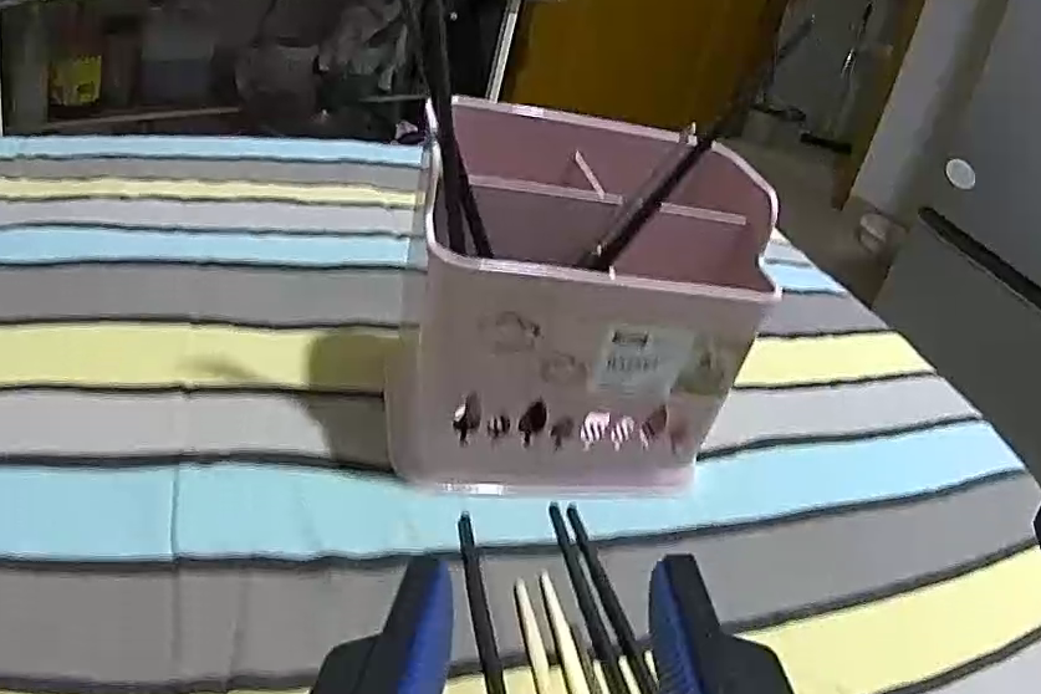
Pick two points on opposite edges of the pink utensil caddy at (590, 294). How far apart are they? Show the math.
Actual size ≈ 17.3 cm
Edge pixels: (557, 491), (620, 121)
Apparent size = √((620 − 557)² + (491 − 121)²) = 375 px
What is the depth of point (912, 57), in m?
2.676
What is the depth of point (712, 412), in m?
0.337
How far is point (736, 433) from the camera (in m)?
0.403
